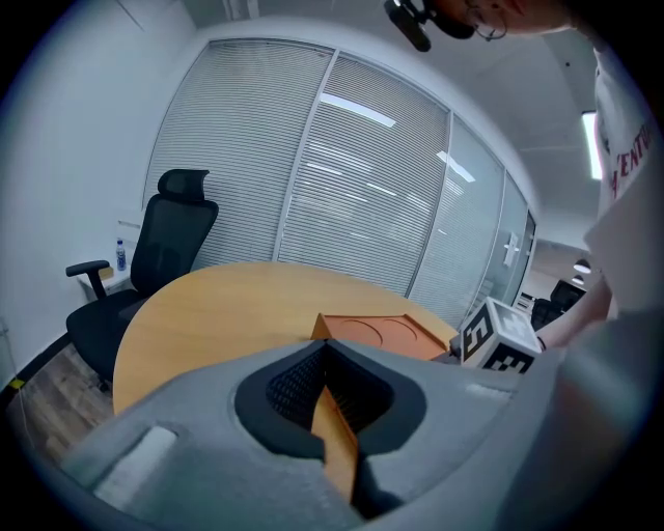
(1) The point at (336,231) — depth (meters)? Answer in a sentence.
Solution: The point at (336,231) appears at a camera distance of 0.989m.
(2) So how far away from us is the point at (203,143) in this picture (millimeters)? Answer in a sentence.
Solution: The point at (203,143) sits 672mm from the camera.
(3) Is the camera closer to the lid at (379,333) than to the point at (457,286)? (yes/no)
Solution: Yes
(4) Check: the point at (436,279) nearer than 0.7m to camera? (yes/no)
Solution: No
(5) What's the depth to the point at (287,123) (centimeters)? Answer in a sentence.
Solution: The depth of the point at (287,123) is 75.5cm.
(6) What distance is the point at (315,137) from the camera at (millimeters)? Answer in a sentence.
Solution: Looking through the camera, the point at (315,137) is about 806mm away.
